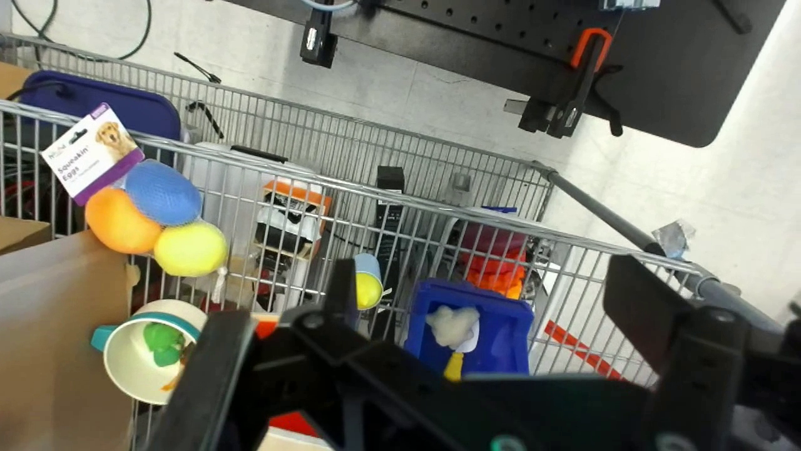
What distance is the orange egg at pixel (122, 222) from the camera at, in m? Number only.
0.509
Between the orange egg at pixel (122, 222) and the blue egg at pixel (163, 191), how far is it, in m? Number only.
0.061
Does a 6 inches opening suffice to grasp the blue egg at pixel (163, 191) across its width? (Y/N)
Y
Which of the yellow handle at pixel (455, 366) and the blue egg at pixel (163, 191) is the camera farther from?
yellow handle
